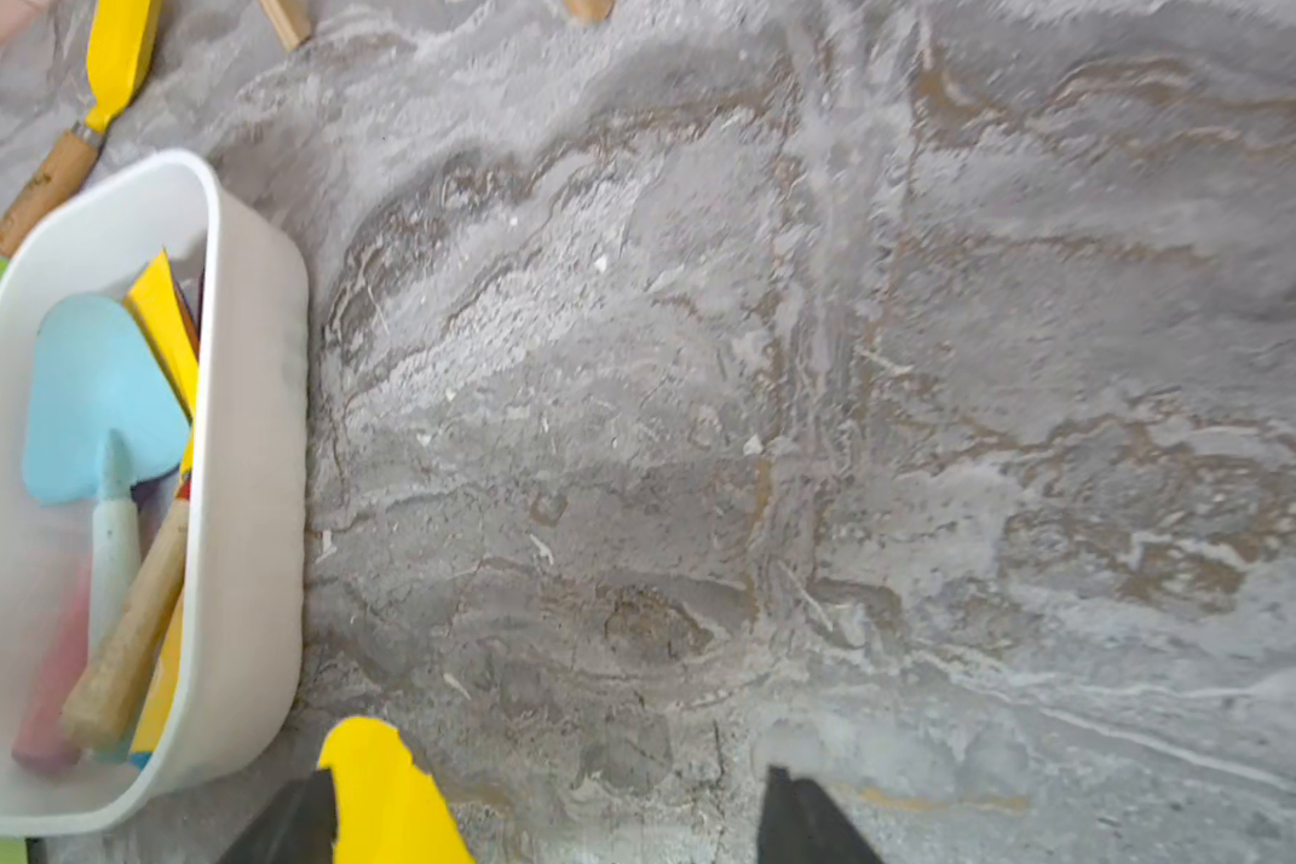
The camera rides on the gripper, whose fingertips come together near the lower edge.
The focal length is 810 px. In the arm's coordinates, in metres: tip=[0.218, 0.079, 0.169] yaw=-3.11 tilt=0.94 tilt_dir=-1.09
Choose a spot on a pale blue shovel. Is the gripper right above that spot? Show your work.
Pale blue shovel: at (101, 399)
Spot straight below the gripper: (852, 740)
Error right in the picture ~ -0.311 m
Error up in the picture ~ 0.127 m
Picture right, in the arm's axes = (cos(yaw), sin(yaw)) = (cos(-3.11), sin(-3.11)) = (-1.000, -0.032)
Picture up, in the arm's axes = (-sin(yaw), cos(yaw)) = (0.032, -1.000)
Move = error right * picture right + error up * picture up = -0.311 * (-1.000, -0.032) + 0.127 * (0.032, -1.000) = (0.315, -0.117) m
Goal = tip + move = (0.218, 0.079) + (0.315, -0.117) = (0.533, -0.038) m
Distance to move = sqrt(0.315**2 + (-0.117)**2) = 0.336 m
Lined up (within 0.02 m)? 0.336 >= 0.02, so no
